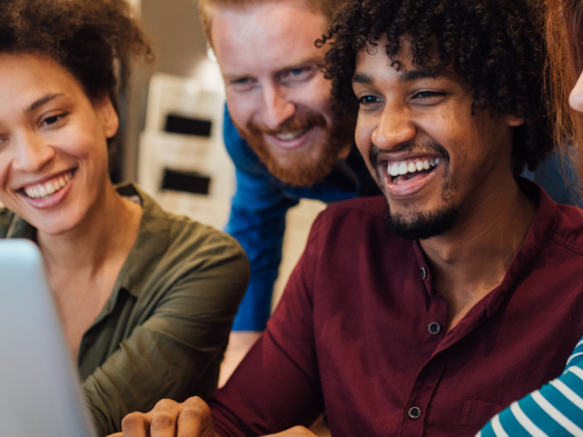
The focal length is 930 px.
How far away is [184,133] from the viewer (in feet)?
12.3

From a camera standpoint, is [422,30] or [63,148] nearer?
[422,30]

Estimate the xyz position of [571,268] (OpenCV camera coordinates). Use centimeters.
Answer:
(41, 7, 132)

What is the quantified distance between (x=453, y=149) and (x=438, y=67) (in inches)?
5.1

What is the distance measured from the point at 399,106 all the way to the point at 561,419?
0.67 metres

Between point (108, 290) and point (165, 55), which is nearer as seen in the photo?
point (108, 290)

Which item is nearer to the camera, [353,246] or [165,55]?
[353,246]

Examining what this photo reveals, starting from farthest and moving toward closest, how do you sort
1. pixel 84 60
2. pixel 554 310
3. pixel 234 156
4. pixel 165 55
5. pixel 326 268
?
pixel 165 55
pixel 234 156
pixel 84 60
pixel 326 268
pixel 554 310

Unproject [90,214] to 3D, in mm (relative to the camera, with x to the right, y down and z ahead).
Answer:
(-371, -8, 1759)

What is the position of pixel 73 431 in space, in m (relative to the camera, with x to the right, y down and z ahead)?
(-0.16, 0.15, 0.68)

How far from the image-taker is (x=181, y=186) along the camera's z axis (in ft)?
12.5

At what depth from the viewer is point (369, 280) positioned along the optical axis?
4.78ft

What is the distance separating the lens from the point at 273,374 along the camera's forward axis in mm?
1467

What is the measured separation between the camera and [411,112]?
1.43 m

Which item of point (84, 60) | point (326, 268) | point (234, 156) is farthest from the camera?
point (234, 156)

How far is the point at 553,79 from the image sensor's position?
1.27m

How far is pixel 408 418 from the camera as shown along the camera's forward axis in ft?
4.28

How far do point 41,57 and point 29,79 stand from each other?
56 mm

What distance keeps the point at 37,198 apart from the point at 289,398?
607 millimetres

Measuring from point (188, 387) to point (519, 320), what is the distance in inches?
22.8

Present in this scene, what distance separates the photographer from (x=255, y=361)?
1.48m

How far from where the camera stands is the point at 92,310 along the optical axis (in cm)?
174

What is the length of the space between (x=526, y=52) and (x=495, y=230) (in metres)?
0.29
